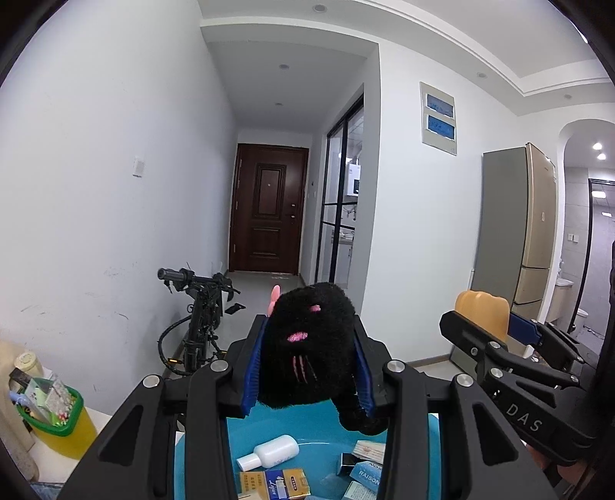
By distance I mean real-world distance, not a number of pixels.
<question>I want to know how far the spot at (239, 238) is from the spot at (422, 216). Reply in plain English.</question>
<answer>Around 3.07 metres.</answer>
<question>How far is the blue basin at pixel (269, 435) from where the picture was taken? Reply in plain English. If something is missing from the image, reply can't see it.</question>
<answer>It's 0.27 metres away.</answer>
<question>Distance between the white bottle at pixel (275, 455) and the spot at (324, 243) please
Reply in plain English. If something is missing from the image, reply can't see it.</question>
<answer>approx 2.65 metres</answer>
